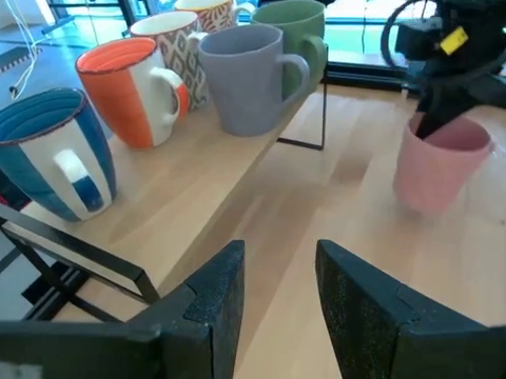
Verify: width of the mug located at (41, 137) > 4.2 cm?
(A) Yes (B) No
(A)

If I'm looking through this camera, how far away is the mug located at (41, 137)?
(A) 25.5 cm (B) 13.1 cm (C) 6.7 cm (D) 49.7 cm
(A)

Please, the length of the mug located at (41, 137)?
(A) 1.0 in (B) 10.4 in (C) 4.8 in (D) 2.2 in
(C)

